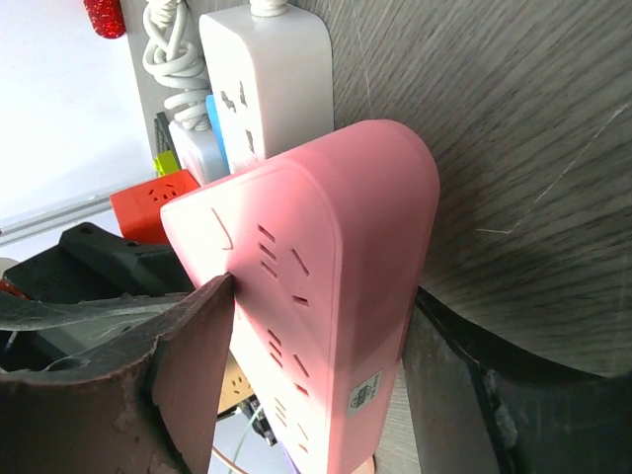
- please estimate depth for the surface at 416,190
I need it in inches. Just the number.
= 3.8
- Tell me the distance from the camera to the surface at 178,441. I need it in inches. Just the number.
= 3.6
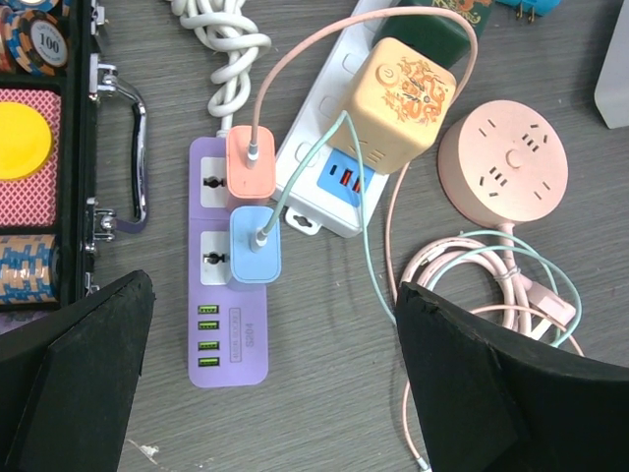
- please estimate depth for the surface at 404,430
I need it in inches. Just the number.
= 12.0
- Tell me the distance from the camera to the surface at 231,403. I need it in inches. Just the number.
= 10.9
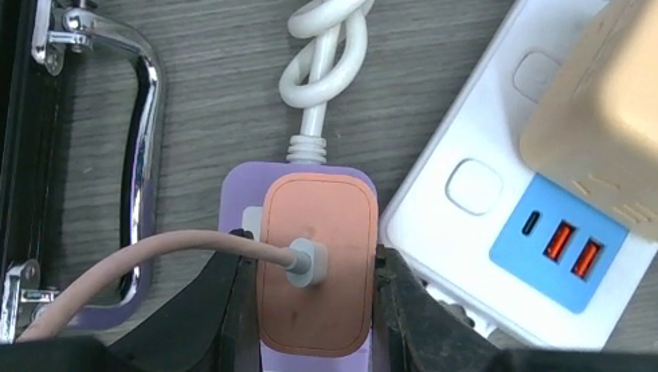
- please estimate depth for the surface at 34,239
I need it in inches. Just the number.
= 7.4
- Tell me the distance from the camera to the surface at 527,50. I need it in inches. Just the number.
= 7.3
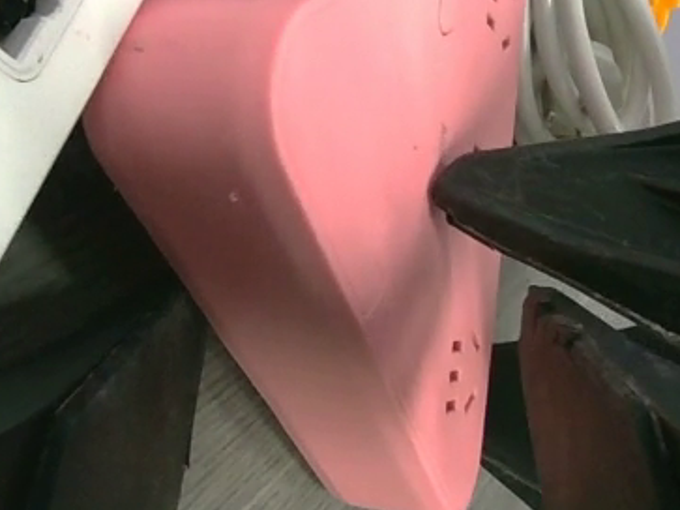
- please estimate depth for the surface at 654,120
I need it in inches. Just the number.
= 10.2
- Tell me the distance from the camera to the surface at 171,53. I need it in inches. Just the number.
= 4.1
